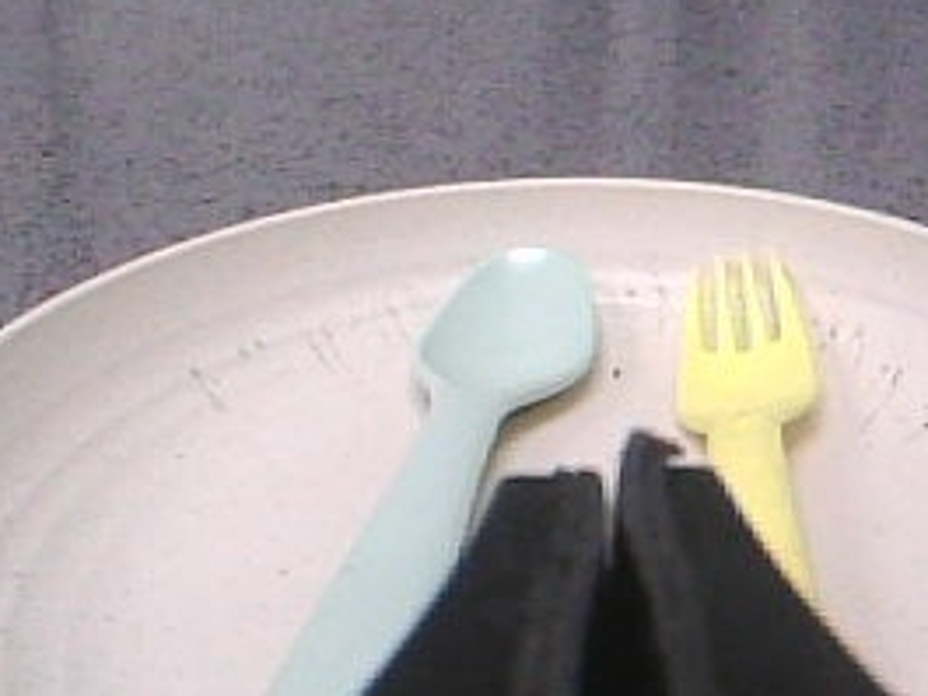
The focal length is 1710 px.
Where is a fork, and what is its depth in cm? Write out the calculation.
Location: (744, 407)
Endpoints: (678, 418), (797, 424)
Size in the image = sqrt((797 - 678)^2 + (424 - 418)^2) = 119 px
Real size ≈ 2.2 cm
Distance = focal length * real size / size in the image = 1710 * 2.2 / 119 = 31.6 cm
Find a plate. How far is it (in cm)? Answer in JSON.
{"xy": [47, 582], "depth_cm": 26.0}
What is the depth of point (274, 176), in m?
0.43
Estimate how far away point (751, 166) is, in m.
0.43
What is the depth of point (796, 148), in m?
0.44
